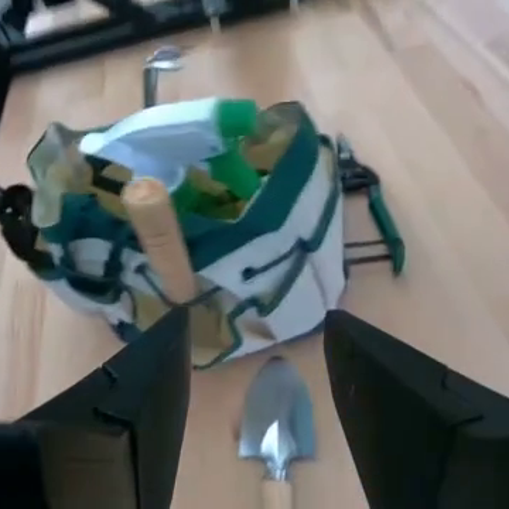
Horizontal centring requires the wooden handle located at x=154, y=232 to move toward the right.
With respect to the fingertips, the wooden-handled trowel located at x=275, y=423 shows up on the right side of the frame.
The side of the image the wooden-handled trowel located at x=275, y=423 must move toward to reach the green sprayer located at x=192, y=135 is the left.
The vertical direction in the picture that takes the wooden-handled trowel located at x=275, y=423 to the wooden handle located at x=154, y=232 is up.
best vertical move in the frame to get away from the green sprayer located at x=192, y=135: down
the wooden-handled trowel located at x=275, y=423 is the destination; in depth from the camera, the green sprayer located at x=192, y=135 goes farther
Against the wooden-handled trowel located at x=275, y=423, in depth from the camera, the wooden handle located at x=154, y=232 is closer.
